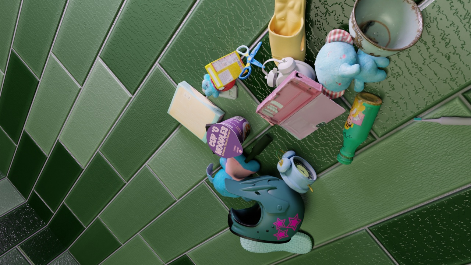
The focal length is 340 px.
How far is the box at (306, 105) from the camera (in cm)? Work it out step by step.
Edge pixels: (271, 125), (315, 81)
True size across the view ≈ 17.8 cm
Apparent size = √((315 − 271)² + (125 − 81)²) = 62 px
Distance from the camera = focal length × true size / apparent size = 340 × 17.8 / 62 = 97.6 cm
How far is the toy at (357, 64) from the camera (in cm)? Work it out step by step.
Edge pixels: (325, 38), (386, 77)
True size across the view ≈ 18.3 cm
Apparent size = √((386 − 325)² + (77 − 38)²) = 72 px
Distance from the camera = focal length × true size / apparent size = 340 × 18.3 / 72 = 86.4 cm
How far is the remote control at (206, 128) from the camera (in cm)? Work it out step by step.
Edge pixels: (212, 123), (213, 153)
True size across the view ≈ 10.7 cm
Apparent size = √((213 − 212)² + (153 − 123)²) = 30 px
Distance from the camera = focal length × true size / apparent size = 340 × 10.7 / 30 = 121.3 cm
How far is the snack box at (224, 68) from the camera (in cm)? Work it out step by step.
Edge pixels: (210, 78), (242, 60)
True size across the view ≈ 10.9 cm
Apparent size = √((242 − 210)² + (78 − 60)²) = 37 px
Distance from the camera = focal length × true size / apparent size = 340 × 10.9 / 37 = 100.2 cm
